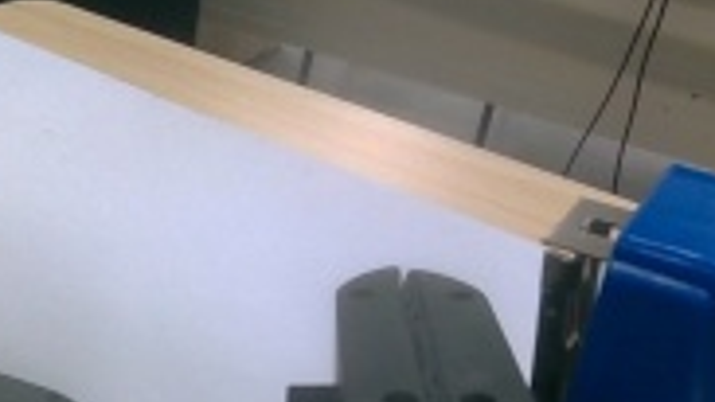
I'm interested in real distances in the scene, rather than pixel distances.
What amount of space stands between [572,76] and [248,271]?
1.237m

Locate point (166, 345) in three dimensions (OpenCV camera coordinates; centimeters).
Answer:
(-5.8, 4.4, 25.1)

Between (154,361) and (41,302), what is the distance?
45 mm

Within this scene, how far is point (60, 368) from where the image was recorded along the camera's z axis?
0.778ft

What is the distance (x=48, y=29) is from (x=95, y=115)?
17.0 centimetres

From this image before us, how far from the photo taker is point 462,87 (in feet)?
5.050

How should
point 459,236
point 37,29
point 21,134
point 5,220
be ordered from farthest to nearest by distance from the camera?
1. point 37,29
2. point 21,134
3. point 459,236
4. point 5,220

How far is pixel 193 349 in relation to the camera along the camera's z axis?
0.251 m

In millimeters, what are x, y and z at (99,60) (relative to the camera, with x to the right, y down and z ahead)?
(-146, -78, 483)

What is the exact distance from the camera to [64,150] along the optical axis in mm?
347

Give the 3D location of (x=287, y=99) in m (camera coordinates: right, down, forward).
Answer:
(-0.038, -0.053, 0.461)

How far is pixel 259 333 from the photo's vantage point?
261mm

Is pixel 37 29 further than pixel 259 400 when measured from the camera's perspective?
Yes

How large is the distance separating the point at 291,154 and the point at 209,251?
0.082m

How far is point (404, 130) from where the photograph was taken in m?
0.447

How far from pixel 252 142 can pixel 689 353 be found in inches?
12.13

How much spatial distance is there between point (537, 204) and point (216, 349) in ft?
0.639

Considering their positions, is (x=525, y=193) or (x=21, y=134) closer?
(x=21, y=134)

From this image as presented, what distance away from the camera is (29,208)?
1.005ft

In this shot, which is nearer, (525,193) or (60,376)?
(60,376)

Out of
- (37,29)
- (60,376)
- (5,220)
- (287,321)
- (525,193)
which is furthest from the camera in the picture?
(37,29)

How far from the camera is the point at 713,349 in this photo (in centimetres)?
7.2

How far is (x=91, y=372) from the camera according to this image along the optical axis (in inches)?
9.35
